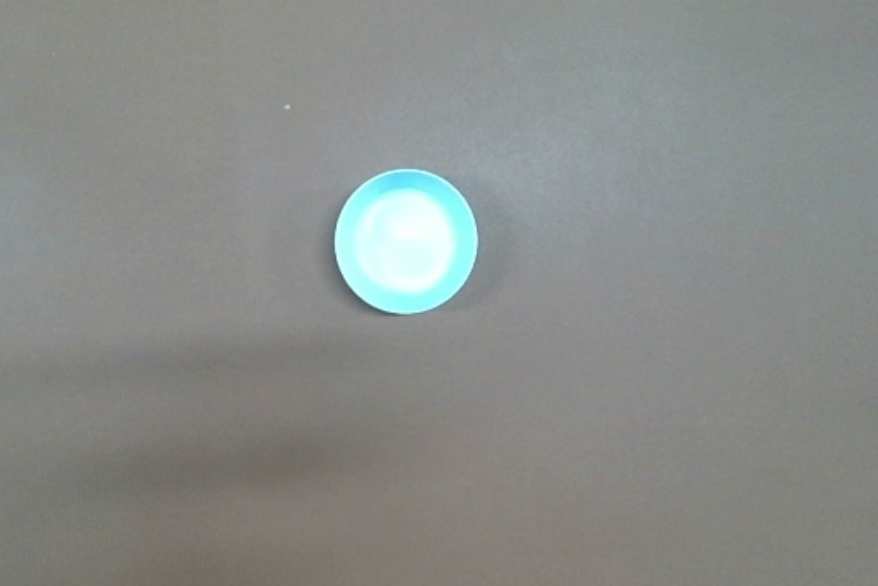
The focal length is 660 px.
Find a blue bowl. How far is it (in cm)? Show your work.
Location: (407, 231)
Edges: (406, 169), (406, 313)
Span in pixels = 313 - 169 = 144 px
True span ≈ 12.4 cm
Depth = focal length · true span / span in pixels = 660 · 12.4 / 144 = 56.8 cm
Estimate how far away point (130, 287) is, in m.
0.613
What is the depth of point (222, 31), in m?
0.567
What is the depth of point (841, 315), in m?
0.594
